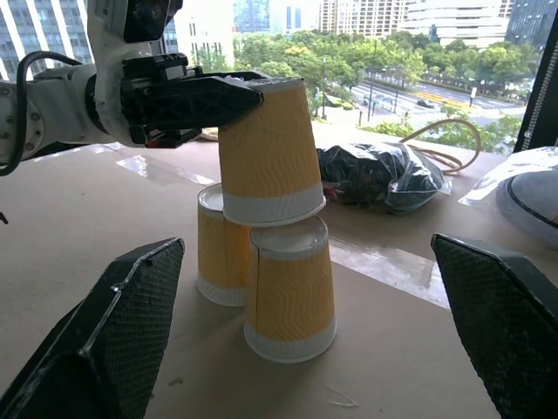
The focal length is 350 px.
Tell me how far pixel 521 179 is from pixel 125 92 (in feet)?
1.211

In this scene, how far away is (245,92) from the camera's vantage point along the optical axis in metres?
0.188

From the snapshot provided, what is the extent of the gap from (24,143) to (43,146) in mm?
15

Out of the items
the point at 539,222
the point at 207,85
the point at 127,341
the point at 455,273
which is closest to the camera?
the point at 127,341

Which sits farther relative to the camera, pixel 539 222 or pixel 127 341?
pixel 539 222

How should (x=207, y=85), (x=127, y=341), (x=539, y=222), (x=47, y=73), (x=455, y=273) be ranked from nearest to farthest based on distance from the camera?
(x=127, y=341) → (x=455, y=273) → (x=207, y=85) → (x=47, y=73) → (x=539, y=222)

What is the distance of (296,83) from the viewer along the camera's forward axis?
196 mm

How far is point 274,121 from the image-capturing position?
0.638 feet

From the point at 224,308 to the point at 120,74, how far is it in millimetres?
191

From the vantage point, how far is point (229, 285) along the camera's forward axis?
278 mm

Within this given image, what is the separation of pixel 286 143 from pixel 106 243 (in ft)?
0.900

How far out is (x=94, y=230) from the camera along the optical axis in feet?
1.335

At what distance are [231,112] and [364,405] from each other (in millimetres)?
188

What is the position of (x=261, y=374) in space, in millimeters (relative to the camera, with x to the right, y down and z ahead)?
(-8, 110, 229)

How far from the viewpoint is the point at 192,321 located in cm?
27.5

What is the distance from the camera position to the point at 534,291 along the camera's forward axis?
6.3cm

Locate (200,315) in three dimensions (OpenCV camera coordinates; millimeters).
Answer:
(-61, 86, 281)

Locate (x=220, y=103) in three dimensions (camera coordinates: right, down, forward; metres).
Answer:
(-0.031, -0.060, 0.196)

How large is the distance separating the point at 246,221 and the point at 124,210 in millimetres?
292

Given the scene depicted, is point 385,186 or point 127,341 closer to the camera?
point 127,341

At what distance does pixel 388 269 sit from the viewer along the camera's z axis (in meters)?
0.314

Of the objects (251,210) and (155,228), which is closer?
(251,210)

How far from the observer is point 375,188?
387mm
